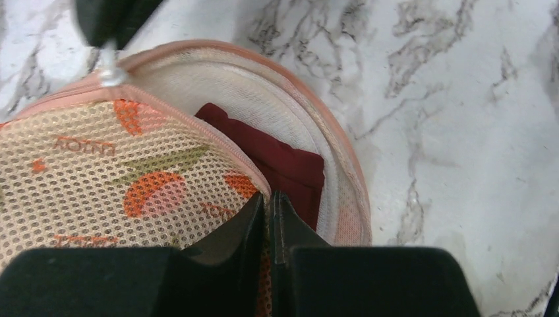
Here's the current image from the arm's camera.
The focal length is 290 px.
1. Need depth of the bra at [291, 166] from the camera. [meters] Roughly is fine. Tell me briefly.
The bra at [291, 166] sits about 0.16 metres away.
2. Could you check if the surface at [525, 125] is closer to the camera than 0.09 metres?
No
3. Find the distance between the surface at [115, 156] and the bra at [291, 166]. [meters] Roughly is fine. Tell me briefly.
It's about 0.09 metres.
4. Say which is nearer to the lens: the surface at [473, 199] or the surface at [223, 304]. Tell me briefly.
Going with the surface at [223, 304].
